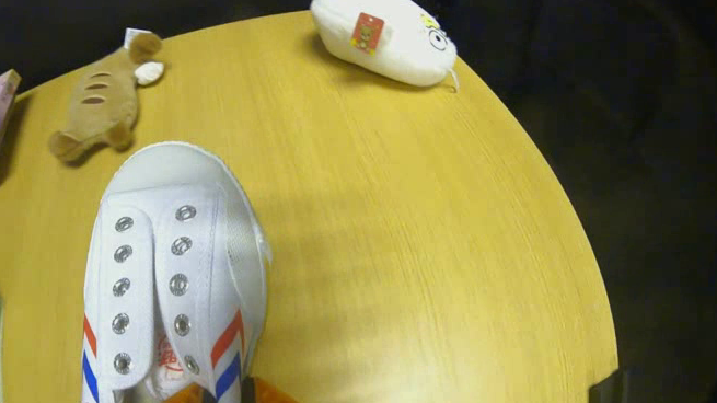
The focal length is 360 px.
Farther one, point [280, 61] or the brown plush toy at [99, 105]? Point [280, 61].
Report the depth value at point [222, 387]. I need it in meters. 0.107 meters.
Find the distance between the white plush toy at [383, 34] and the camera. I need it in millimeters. 357 millimeters.
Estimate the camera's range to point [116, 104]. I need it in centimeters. 35.9 centimeters.
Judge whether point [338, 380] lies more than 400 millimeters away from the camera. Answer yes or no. No.
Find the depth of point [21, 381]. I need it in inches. 7.7 inches.
